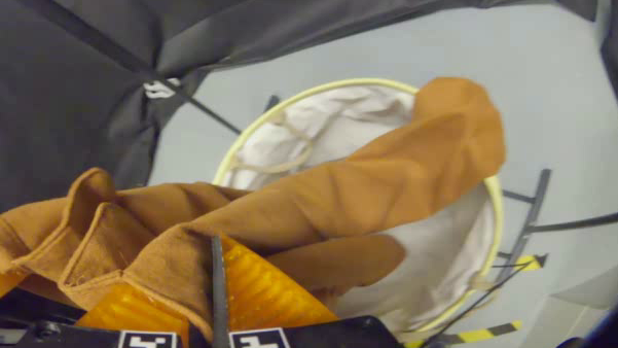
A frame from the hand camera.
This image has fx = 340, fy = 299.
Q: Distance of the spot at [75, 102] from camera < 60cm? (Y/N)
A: N
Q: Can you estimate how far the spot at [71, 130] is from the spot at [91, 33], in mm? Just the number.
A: 443
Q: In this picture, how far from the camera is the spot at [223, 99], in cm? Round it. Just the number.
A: 116
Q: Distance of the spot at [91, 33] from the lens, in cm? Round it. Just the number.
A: 57
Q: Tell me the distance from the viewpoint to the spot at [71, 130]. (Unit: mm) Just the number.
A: 844
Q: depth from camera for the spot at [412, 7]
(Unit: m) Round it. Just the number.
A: 0.86
